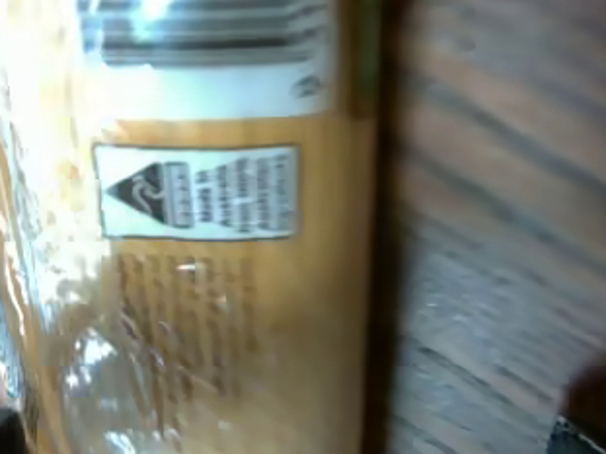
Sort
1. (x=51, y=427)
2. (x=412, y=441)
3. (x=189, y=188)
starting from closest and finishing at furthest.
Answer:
(x=189, y=188), (x=51, y=427), (x=412, y=441)

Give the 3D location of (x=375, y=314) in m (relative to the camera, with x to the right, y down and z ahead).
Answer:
(0.012, 0.015, 0.107)

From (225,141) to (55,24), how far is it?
22mm

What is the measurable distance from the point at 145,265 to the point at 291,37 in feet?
0.108

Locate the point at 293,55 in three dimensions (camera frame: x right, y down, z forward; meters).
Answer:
(-0.001, -0.019, 0.068)

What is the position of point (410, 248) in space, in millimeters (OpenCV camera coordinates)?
(17, 3, 99)

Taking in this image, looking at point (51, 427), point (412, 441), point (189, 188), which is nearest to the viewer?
point (189, 188)

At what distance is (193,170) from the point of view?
2.84 inches

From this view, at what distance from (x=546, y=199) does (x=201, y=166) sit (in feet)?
0.155

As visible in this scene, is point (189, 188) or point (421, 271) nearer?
point (189, 188)

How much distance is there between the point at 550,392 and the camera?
3.89 inches

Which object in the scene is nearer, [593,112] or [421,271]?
[593,112]

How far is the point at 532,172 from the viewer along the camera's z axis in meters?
0.086

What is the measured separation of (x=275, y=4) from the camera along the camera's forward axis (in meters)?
0.065

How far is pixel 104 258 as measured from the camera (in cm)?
7.9

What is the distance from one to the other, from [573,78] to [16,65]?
6.7 centimetres

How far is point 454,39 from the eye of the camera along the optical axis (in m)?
0.083

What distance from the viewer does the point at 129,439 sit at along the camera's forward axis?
0.301 ft

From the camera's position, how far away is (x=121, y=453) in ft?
0.306

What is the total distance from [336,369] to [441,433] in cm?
3.1

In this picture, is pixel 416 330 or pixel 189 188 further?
pixel 416 330

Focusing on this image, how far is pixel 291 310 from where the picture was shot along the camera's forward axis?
0.273ft
